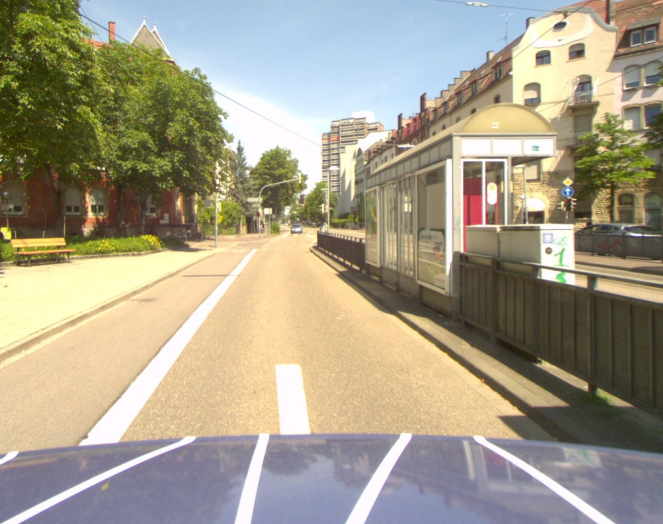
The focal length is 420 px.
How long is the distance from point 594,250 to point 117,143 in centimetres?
2162

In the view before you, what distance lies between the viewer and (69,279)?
10.6m

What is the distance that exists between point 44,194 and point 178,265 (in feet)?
75.5

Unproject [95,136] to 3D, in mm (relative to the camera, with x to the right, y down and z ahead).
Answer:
(-9759, -5151, 15590)

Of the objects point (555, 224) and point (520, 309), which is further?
point (555, 224)

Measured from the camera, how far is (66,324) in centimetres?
623

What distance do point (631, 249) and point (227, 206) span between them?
41.3m

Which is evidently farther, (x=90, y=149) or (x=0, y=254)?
(x=90, y=149)

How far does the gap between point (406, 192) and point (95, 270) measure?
403 inches

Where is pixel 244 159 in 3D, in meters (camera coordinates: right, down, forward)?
(-12.27, -14.08, 55.25)

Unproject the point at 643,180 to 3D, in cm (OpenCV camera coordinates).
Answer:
(2443, -675, 3770)

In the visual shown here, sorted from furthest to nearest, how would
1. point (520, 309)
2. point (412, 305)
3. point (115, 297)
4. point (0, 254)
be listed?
point (0, 254), point (115, 297), point (412, 305), point (520, 309)

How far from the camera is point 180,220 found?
1572 inches

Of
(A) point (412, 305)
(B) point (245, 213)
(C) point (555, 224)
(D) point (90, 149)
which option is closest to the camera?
(A) point (412, 305)

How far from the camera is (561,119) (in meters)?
39.8

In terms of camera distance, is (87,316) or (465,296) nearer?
(465,296)

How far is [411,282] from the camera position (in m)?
8.04

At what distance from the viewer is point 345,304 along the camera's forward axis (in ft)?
28.2

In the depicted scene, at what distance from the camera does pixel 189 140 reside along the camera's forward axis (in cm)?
1899

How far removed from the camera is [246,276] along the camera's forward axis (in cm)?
1298

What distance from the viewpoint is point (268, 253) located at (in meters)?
23.1

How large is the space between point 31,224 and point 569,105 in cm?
4566

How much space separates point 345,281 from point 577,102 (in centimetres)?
3651
